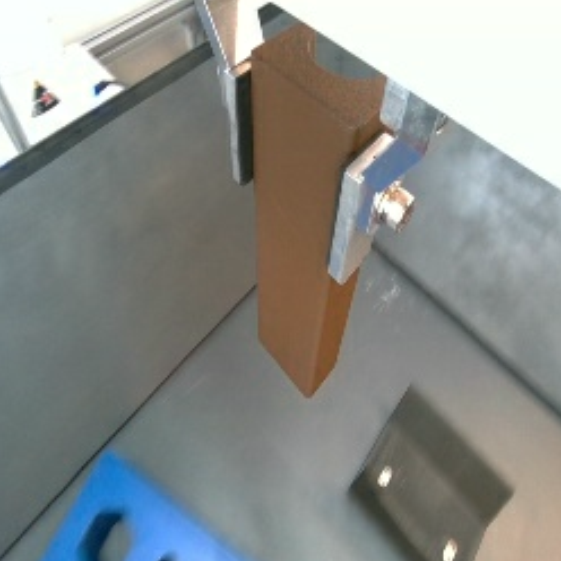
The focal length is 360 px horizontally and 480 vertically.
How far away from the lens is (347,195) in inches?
4.47

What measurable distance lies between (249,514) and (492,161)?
0.423 meters

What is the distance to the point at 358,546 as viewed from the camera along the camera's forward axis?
353 mm

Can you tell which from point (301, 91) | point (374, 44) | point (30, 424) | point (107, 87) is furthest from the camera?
point (107, 87)

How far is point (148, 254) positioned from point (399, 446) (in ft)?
1.045

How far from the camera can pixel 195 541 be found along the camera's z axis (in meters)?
0.302

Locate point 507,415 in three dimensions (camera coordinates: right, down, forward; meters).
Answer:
(0.269, 0.120, 0.420)

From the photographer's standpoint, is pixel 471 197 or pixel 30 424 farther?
pixel 471 197

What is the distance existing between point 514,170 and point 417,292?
0.159 m

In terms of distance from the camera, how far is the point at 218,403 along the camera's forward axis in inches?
16.00

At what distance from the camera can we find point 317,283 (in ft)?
0.529

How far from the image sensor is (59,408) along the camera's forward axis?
0.346m

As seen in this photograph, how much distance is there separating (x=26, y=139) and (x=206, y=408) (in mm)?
343

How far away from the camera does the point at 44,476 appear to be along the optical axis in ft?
1.121

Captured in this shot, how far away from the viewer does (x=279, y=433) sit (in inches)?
15.60

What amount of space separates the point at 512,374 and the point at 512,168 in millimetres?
191

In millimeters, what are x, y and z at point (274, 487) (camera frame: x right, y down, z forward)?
(-6, 164, 371)

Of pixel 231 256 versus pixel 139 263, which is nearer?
pixel 139 263

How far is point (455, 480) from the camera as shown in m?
0.372

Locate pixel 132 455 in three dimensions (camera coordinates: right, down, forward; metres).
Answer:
(-0.160, 0.142, 0.376)

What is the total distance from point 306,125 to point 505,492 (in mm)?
369

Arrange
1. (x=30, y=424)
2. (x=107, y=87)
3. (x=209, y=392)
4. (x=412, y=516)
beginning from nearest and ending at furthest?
(x=30, y=424), (x=412, y=516), (x=209, y=392), (x=107, y=87)
